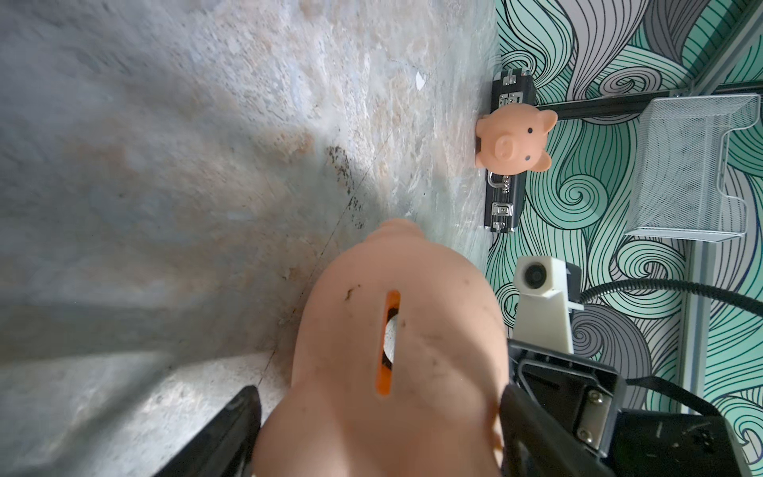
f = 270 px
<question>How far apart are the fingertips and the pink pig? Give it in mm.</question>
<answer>426</answer>
